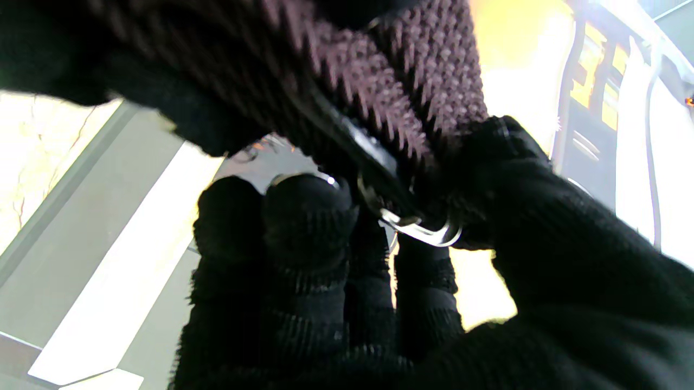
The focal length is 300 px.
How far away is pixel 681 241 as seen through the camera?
0.662 m

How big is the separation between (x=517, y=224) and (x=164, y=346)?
14.98 inches

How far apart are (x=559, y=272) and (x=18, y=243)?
45.5 cm

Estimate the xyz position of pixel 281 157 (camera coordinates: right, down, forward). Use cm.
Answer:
(-8.8, -5.0, 40.2)

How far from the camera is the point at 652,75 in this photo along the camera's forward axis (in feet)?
2.578

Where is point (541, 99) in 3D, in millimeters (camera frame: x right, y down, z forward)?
(413, -203, 624)

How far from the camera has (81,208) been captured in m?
0.326

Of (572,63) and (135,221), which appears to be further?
(572,63)

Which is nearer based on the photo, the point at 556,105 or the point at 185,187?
the point at 185,187

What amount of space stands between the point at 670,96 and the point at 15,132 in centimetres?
130.9

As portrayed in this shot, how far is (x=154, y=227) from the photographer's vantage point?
1.117 feet

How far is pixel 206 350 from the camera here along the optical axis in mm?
76

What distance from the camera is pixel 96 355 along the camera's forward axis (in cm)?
29.8

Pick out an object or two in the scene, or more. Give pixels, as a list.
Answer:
- metal ring (420, 231)

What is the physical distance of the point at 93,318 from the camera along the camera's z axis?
1.000 feet

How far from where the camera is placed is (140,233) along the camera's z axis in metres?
0.335

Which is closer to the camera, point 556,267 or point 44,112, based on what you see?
point 556,267

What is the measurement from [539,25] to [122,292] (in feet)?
3.033
